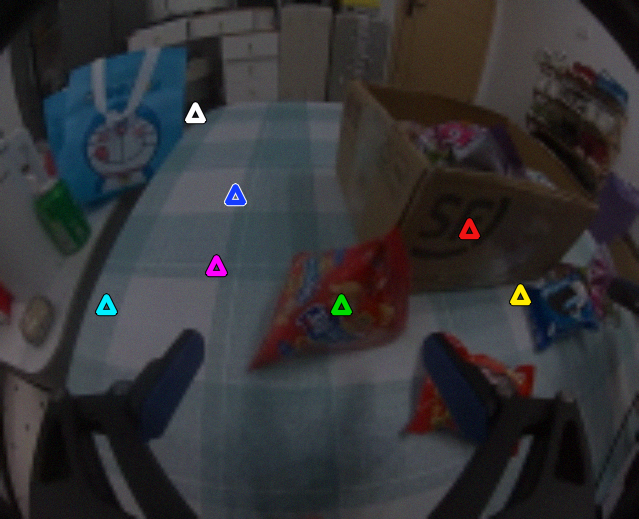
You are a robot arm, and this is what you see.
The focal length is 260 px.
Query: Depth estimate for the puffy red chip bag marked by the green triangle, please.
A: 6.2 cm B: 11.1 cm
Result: B
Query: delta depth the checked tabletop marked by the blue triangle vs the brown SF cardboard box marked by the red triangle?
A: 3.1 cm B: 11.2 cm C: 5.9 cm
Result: B
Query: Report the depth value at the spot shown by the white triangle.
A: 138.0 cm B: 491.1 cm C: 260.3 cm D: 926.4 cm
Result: A
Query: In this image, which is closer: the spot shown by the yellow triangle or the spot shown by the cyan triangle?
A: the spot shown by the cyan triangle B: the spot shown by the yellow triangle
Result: A
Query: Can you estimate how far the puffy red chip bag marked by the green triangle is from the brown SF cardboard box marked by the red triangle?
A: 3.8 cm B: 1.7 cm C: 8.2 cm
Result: C
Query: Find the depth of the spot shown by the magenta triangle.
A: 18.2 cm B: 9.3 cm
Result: A
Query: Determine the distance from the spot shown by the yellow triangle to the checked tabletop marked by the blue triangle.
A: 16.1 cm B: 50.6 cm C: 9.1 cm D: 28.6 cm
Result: D
